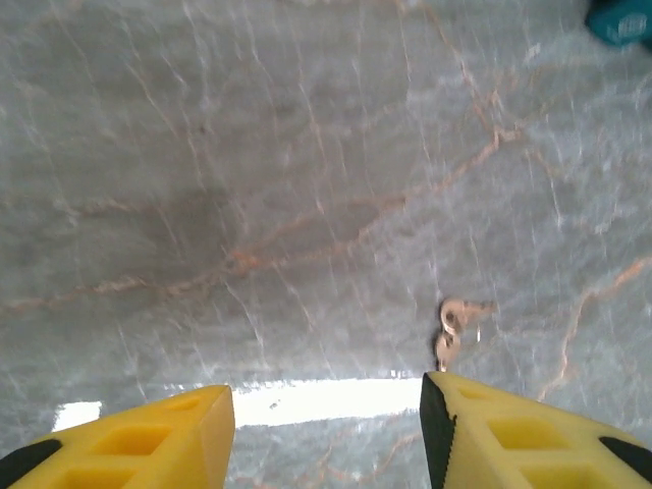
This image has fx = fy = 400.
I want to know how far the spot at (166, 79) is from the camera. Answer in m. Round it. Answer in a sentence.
The distance from the camera to the spot at (166, 79) is 0.14 m.
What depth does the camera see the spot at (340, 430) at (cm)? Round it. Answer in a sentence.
Seen from the camera, the spot at (340, 430) lies at a depth of 16 cm.
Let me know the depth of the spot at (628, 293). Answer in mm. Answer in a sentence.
The spot at (628, 293) appears at a camera distance of 207 mm.
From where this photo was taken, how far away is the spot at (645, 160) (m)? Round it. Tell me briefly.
The spot at (645, 160) is at a depth of 0.21 m.
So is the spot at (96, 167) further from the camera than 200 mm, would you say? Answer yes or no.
no
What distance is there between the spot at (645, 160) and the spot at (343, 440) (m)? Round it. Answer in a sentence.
The direct distance between the spot at (645, 160) and the spot at (343, 440) works out to 0.21 m.
